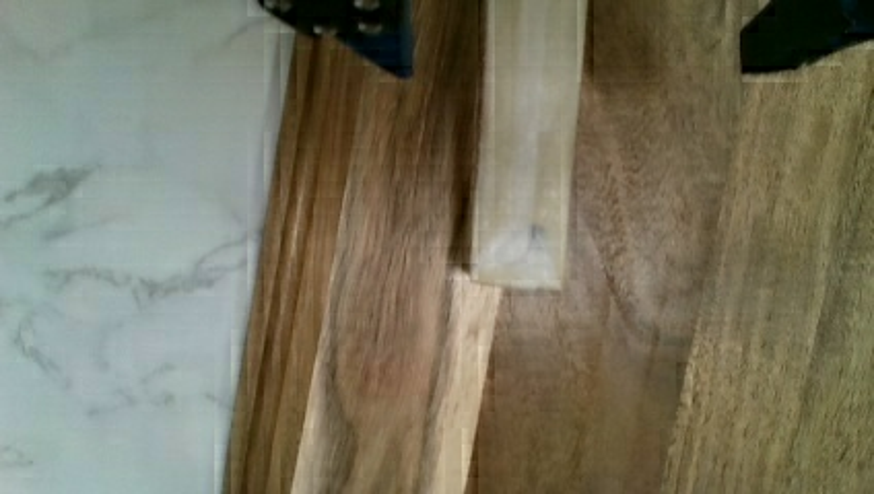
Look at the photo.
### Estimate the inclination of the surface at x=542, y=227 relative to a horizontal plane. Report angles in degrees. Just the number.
7

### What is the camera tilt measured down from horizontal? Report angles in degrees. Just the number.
84

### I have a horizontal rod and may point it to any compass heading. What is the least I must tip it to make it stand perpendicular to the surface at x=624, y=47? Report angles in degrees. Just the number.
89

